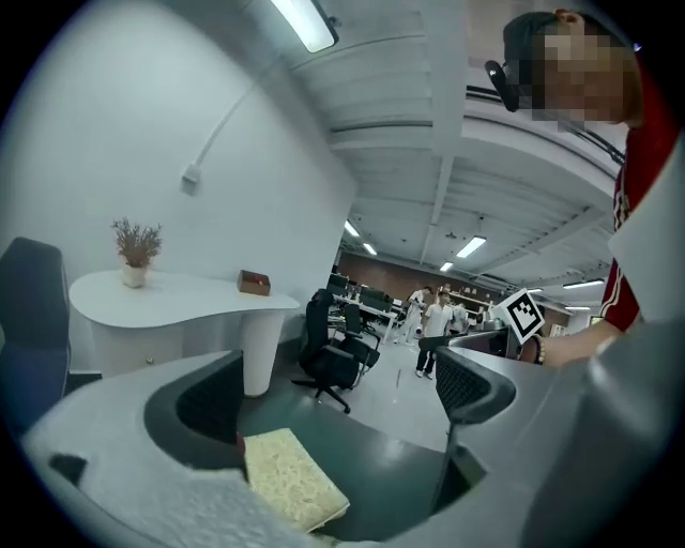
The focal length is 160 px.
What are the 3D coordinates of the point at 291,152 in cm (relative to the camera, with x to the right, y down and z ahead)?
(-46.1, -107.4, 122.6)

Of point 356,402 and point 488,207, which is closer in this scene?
point 356,402

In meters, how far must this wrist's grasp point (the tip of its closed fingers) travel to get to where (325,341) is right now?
1.80

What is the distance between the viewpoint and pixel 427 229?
340.7 centimetres

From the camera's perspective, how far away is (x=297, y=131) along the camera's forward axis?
1.18 m

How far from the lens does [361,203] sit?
3.29 m

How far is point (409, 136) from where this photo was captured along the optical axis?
1.23 meters

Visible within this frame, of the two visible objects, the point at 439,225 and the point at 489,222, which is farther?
the point at 439,225

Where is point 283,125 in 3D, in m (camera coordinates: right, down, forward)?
(-0.504, -1.231, 1.039)

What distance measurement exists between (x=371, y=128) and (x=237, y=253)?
1.78 m

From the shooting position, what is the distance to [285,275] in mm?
1617

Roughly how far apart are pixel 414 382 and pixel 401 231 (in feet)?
11.38

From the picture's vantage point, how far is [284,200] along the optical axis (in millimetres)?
1341

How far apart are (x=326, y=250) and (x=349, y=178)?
45.96 inches

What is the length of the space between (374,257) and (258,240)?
477.9 centimetres

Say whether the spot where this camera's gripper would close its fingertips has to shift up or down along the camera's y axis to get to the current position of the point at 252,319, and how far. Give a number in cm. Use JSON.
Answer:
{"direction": "down", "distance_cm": 24.0}

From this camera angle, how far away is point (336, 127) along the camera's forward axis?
148.6cm

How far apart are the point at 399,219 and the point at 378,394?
128.82 inches

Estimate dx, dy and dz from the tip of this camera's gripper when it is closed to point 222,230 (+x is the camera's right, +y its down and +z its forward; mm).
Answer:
(-828, -331, 820)

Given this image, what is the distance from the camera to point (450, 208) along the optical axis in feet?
7.62

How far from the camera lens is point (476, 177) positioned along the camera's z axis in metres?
1.46

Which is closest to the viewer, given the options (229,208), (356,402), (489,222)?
(229,208)

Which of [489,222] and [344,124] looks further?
[489,222]

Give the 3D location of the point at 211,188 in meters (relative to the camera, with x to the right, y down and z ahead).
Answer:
(-0.823, -0.518, 0.780)

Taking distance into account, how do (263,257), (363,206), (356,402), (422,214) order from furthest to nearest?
(363,206) → (422,214) → (356,402) → (263,257)

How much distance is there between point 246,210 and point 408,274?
511.5cm

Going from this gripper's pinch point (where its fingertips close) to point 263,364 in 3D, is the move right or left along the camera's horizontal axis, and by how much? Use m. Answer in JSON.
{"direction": "left", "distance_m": 0.546}
